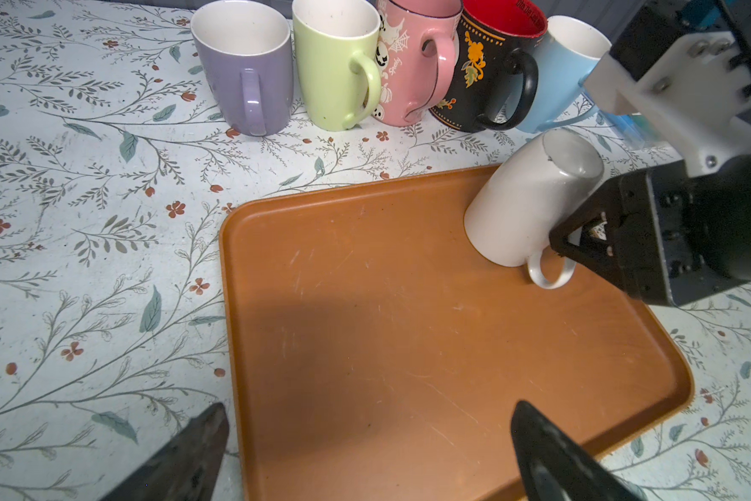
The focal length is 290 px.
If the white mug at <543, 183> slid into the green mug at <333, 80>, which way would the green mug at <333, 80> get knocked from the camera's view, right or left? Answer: left
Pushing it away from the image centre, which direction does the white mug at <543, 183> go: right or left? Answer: right
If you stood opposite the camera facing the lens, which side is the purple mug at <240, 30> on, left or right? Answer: right
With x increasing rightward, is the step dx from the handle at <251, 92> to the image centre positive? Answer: yes
